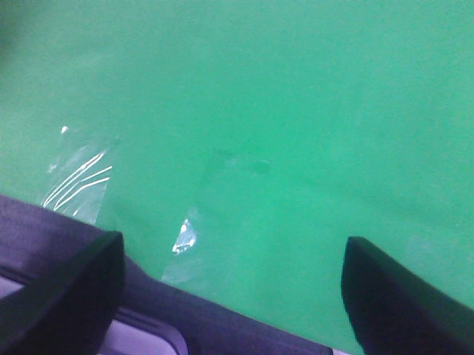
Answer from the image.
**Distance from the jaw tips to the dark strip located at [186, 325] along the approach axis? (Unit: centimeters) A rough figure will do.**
Estimated 15cm.

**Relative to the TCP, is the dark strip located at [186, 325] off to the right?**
no

